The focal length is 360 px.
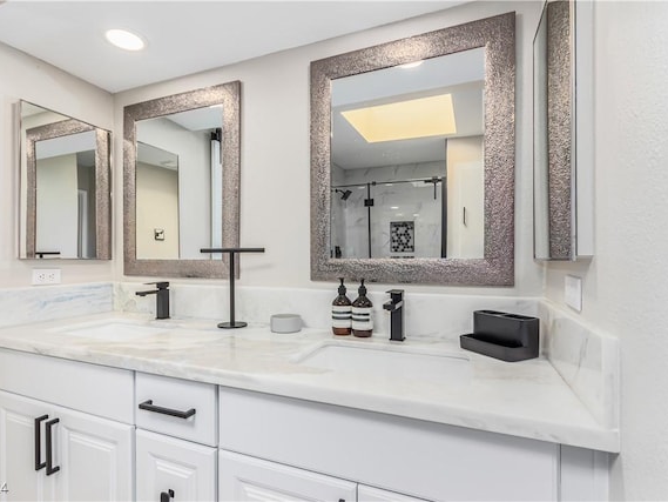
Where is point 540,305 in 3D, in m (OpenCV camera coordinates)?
(0.64, 0.17, 1.16)

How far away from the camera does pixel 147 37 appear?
1424 millimetres

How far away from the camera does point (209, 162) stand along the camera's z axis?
1657mm

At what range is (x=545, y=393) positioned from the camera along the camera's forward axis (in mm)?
787

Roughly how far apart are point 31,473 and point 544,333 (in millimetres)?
1755

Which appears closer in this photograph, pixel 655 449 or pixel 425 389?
pixel 655 449

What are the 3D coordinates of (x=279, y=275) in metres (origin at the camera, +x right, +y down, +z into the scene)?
(-0.23, 0.11, 1.55)

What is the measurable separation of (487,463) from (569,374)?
30cm

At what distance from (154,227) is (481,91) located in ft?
5.13

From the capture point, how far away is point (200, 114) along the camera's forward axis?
1698mm

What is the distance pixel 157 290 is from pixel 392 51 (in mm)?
1415

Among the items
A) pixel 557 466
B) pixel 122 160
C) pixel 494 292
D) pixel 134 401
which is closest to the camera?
pixel 557 466

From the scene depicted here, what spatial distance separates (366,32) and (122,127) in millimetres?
1331

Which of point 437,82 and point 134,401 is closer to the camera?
point 134,401

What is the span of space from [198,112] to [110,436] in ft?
4.51

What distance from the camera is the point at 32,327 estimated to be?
4.67 feet

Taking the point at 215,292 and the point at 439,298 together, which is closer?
the point at 439,298

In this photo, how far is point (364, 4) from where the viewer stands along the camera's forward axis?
128 centimetres

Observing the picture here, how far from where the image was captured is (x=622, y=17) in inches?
25.1

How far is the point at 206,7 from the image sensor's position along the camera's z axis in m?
1.27

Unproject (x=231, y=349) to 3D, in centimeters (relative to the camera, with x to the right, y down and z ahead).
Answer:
(-32, 31, 112)

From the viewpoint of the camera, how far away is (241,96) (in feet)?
5.32

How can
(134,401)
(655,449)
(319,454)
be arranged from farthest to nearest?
(134,401), (319,454), (655,449)
